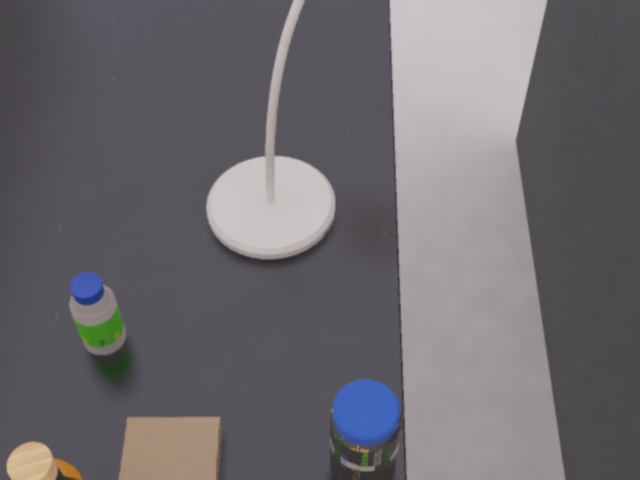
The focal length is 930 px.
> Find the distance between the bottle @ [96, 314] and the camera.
89.5 centimeters
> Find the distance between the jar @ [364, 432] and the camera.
76.5 centimeters
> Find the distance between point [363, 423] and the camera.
77.0 centimeters
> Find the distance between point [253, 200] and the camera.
104.9 centimeters
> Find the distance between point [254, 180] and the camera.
106.7 centimeters
